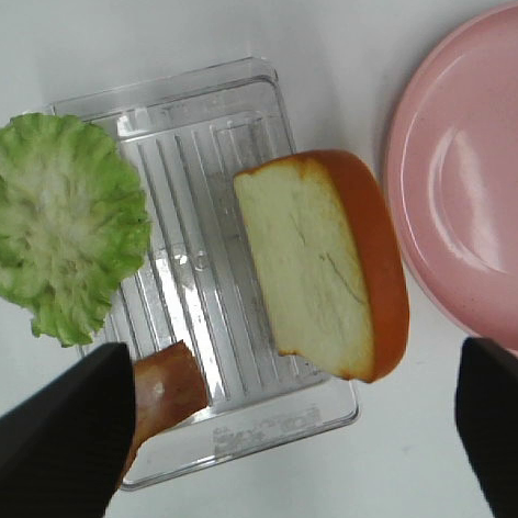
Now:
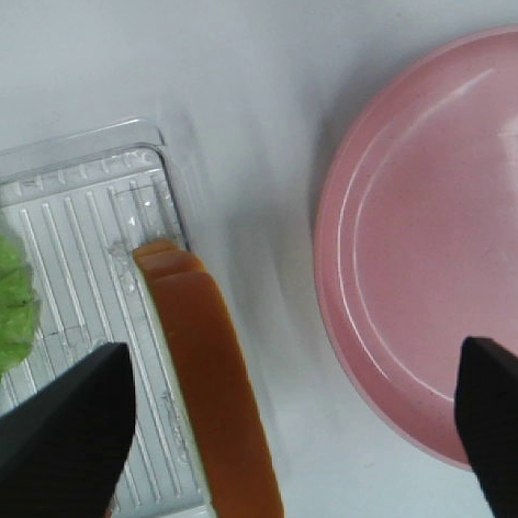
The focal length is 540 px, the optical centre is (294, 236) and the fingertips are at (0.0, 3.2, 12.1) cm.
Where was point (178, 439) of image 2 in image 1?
[263, 341]
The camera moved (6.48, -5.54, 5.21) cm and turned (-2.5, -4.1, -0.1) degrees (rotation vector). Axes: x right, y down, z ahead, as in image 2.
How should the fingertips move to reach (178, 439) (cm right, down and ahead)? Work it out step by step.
In image 1: (263, 341)
Lens distortion: small
Without the rotation = (263, 341) rotated by (2.5, 4.1, 0.1) degrees = (302, 317)
Disparity in x = 302 - 178 = 124 px
Pixels from centre = 302 - 294 = 8 px
Depth = (focal length * move right - pixels from centre * move ahead) / disparity = (540 * 6.48 - 8 * 5.21) / 124 = (3499.2 - 41.68) / 124 = 3457.52 / 124 = 27.9 cm
Right of the camera = (x - centre x) * depth / focal length = (178 - 294) * 27.9 / 540 = -6.0 cm
Down from the camera = (y - centre y) * depth / focal length = (439 - 236) * 27.9 / 540 = 10.5 cm
From the fingertips = (right, down, depth) - fingertips = (-6.0, 10.5, 27.9) - (0.0, 3.2, 12.1) = (-6.0, 7.3, 15.8) cm
Between the fingers? no
